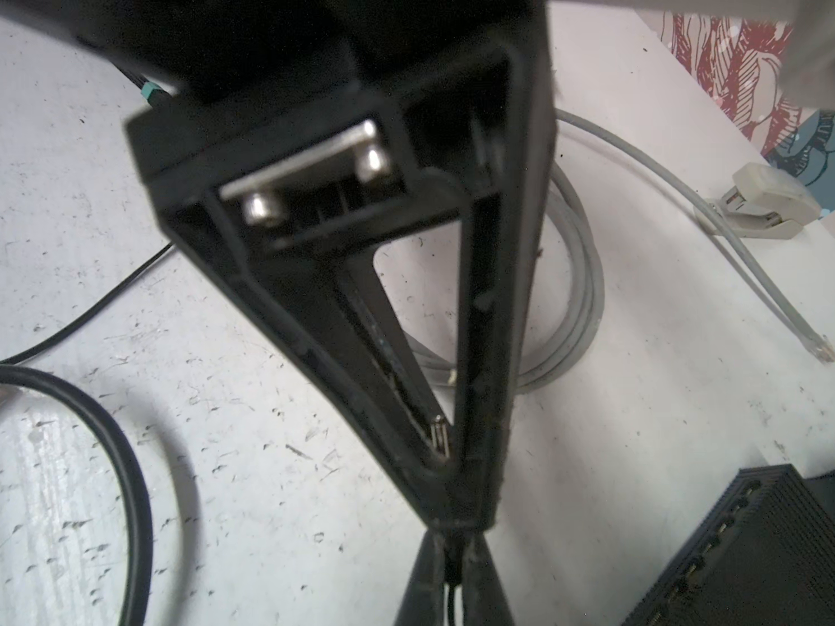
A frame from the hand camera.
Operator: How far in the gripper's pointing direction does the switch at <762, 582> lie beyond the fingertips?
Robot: 3.6 centimeters
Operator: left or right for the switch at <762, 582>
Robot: Right
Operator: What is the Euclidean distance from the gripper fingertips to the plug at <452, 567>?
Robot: 1.1 centimeters
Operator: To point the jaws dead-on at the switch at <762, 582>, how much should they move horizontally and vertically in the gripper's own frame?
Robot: Right by 13.4 centimeters / down by 7.6 centimeters
